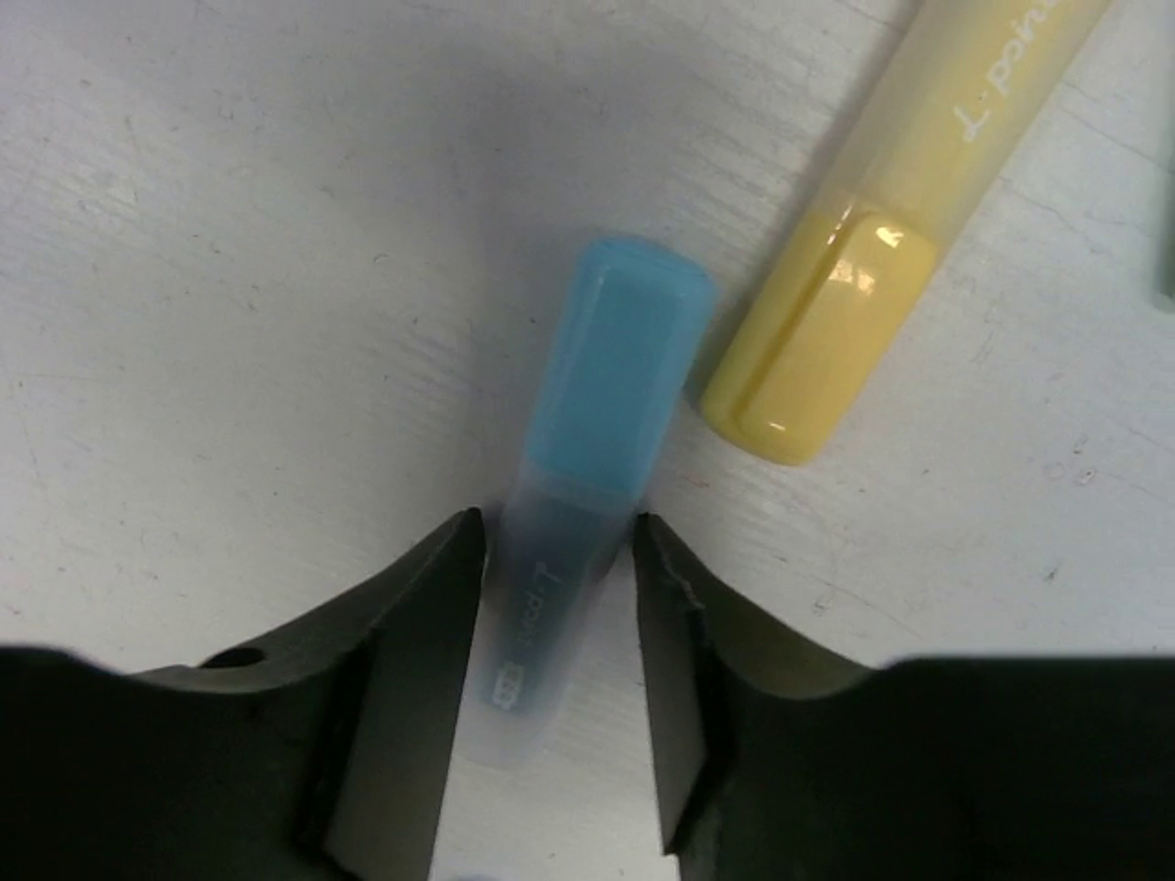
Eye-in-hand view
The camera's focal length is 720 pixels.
If x increases rightward in the image, is the image x of the yellow highlighter near (977, 65) minus the image x of the blue highlighter near (637, 311) positive or negative?
Answer:
positive
Suppose the image is rotated so its right edge becomes the top edge. Would the yellow highlighter near (977, 65) be below or above the blue highlighter near (637, 311)?
Answer:
above
